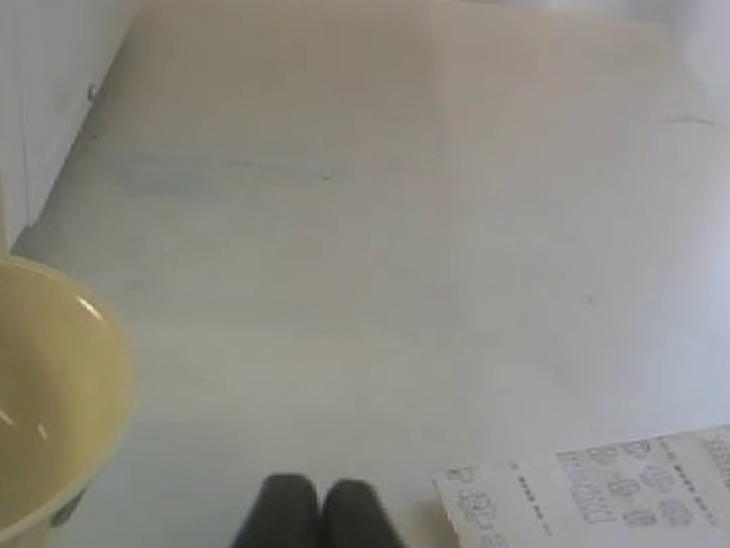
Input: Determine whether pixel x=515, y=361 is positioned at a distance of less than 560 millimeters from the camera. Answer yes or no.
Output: Yes.
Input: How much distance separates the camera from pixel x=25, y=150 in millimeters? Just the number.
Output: 389
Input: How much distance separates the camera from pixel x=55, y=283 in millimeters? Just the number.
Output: 314
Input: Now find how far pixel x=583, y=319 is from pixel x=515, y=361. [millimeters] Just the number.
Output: 48
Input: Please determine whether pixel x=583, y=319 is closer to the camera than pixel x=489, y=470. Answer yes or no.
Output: No.
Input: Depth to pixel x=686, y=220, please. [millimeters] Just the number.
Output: 524
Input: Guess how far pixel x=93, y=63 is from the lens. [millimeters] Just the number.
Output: 506
